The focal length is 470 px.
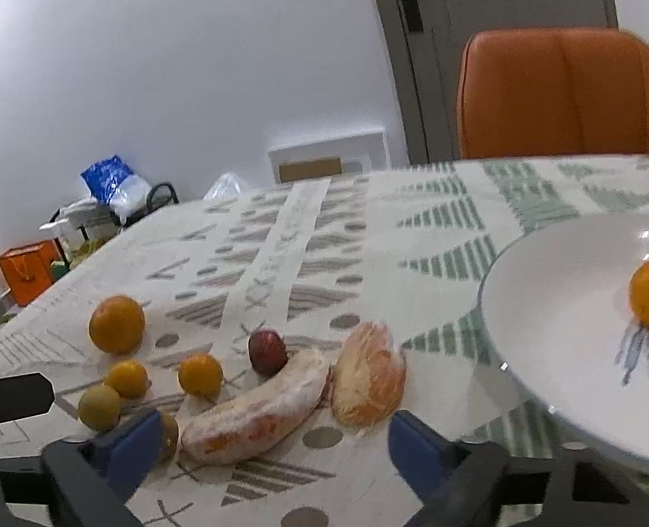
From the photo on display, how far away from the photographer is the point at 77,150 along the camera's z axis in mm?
1978

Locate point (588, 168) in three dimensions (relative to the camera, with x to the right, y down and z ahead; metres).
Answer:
(0.290, -0.108, 0.448)

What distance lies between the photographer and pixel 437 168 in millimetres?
526

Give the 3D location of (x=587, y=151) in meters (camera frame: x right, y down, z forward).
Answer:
(0.463, -0.202, 0.712)

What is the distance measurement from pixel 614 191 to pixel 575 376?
0.27m

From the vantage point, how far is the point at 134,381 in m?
0.26

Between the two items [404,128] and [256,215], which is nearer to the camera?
[256,215]

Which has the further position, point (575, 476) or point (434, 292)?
point (434, 292)

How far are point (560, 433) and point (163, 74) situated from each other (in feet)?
6.38

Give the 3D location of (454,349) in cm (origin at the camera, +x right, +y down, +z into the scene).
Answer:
(7.0, 4.5, 24.2)

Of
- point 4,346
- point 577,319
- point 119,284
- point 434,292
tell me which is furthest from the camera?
point 119,284

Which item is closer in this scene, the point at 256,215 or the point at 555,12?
the point at 256,215

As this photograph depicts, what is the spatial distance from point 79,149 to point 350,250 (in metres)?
2.06

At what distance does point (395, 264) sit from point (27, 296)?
258.7 centimetres

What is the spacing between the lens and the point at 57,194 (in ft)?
6.92

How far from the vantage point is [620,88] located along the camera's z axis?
661 mm

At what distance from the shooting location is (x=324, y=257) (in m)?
0.37

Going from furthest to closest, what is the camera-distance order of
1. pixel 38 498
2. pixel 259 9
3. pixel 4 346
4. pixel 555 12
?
pixel 259 9, pixel 555 12, pixel 4 346, pixel 38 498

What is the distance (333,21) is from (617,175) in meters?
1.40

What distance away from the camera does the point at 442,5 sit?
1443 millimetres

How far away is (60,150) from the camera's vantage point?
1992 mm

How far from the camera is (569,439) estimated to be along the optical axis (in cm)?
17.2

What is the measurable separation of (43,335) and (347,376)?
28.7 cm
